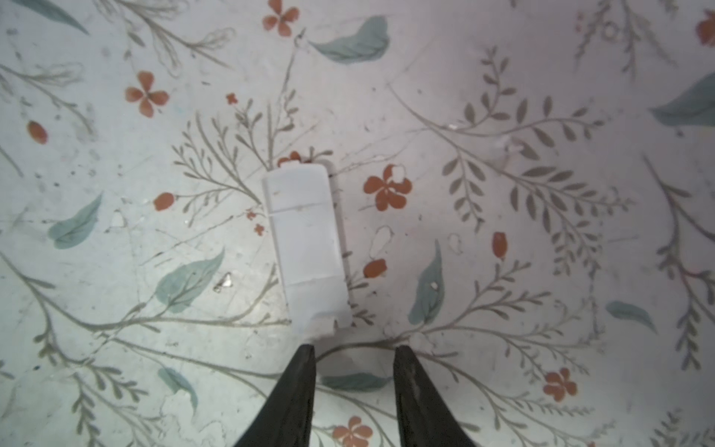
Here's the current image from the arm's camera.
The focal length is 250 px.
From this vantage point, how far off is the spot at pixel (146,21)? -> The depth is 8.7 centimetres.
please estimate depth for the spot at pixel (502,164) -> 9.4 centimetres.
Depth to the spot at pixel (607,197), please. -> It's about 9.6 centimetres away.
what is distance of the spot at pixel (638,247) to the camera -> Looks like 9.8 centimetres.
